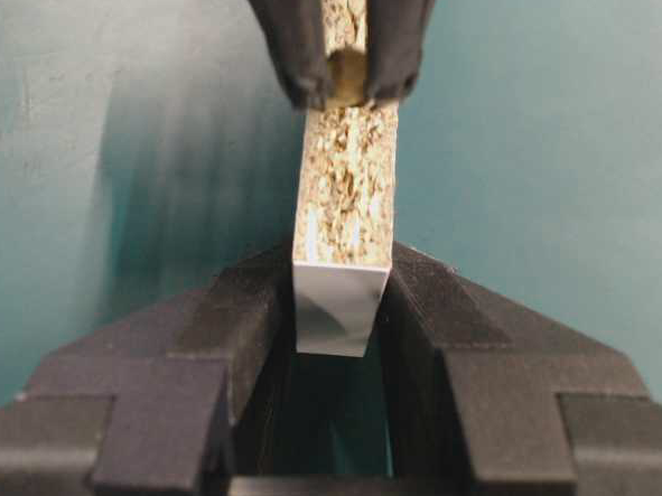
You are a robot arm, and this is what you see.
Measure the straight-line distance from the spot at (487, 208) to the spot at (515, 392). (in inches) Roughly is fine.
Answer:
About 3 in
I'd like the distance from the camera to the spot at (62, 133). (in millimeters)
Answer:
About 150 mm
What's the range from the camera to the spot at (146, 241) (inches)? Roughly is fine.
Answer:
About 6 in
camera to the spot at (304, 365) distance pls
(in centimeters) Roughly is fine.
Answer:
About 14 cm
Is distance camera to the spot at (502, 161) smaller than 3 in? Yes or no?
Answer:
No
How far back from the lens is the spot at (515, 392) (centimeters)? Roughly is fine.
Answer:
About 8 cm
